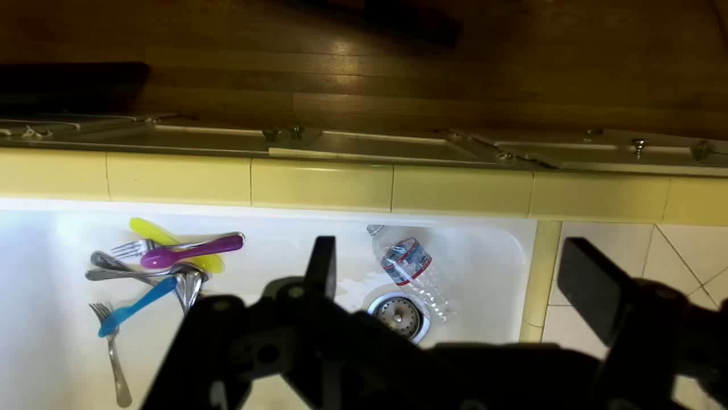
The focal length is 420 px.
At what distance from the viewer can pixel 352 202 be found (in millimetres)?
463

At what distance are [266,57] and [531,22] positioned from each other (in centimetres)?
82.2

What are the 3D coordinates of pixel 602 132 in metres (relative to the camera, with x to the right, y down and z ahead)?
(0.721, -0.227, 1.284)

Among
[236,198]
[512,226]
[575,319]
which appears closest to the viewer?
[236,198]

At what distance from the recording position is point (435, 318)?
0.689 meters

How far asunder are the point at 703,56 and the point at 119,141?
5.294 feet

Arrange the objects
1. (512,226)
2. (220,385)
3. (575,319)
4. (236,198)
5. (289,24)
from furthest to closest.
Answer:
(289,24) > (575,319) > (512,226) > (236,198) > (220,385)

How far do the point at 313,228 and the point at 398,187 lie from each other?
0.780 feet

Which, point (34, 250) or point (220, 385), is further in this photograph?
point (34, 250)

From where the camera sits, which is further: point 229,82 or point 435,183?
point 229,82

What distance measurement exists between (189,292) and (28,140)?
12.18 inches

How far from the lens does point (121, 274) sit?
67.2cm

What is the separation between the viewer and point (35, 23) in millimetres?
1291

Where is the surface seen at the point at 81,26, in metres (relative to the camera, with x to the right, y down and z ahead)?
(-0.882, -0.557, 1.290)

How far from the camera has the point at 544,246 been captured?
0.623 meters

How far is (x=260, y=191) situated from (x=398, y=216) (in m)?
0.158

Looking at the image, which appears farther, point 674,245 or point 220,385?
point 674,245

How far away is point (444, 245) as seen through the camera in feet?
2.165

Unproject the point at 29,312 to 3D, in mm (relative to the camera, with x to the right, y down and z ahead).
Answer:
(-499, 156, 618)

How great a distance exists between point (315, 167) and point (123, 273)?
1.404ft

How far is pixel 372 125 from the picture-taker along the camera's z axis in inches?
53.10

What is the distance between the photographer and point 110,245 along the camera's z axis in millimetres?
661

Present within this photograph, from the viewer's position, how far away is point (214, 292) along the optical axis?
2.251 ft
